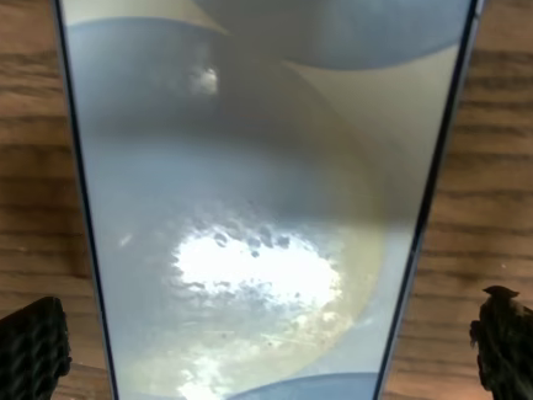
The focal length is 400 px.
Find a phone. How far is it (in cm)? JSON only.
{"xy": [264, 69], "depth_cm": 7.7}
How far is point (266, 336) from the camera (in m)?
0.10
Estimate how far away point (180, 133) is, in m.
0.08
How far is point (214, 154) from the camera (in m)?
0.08
